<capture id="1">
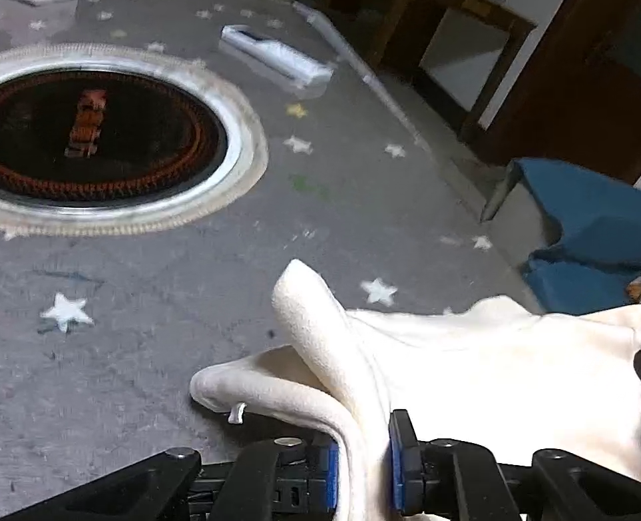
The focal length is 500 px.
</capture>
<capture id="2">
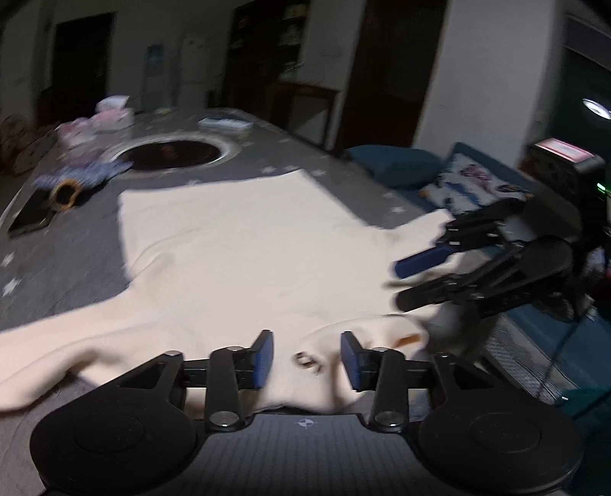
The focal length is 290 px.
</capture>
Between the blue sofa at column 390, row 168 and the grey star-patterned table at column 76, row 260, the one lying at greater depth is the blue sofa.
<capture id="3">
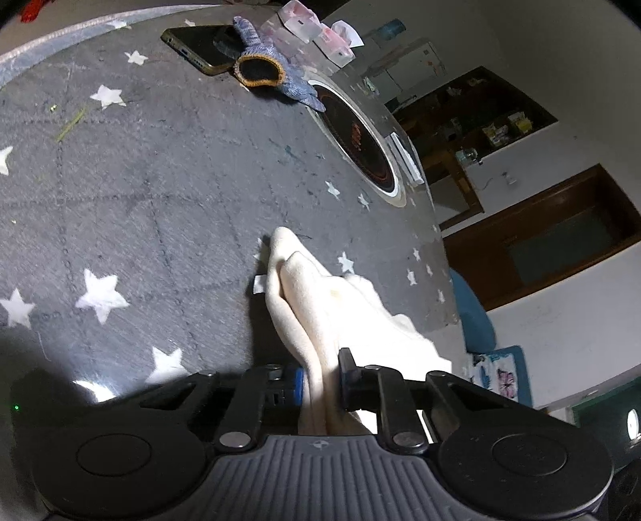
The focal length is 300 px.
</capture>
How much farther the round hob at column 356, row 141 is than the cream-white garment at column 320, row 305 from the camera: 327 mm.
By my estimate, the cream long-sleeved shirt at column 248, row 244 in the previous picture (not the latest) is 279 mm from the camera.
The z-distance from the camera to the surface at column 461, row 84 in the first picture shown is 2585 mm.
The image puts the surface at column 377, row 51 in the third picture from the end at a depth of 2052 mm.
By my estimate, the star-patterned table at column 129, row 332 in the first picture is 230 mm from the camera.
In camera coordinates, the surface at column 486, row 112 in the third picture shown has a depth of 2991 mm.
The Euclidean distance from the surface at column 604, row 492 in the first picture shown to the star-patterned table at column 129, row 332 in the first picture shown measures 215 mm.
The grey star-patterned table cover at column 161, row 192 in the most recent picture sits 143 mm from the camera.
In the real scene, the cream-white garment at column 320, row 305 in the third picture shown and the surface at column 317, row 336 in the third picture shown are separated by 16 mm, point to point.
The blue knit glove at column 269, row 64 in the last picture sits 240 mm from the camera.
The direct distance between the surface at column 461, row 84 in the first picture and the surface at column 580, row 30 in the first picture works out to 795 mm.
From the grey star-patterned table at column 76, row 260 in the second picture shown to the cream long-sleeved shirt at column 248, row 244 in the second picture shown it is 189 mm.
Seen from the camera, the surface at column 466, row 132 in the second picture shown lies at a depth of 1524 mm.
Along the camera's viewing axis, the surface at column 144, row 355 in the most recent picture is 109 mm out.
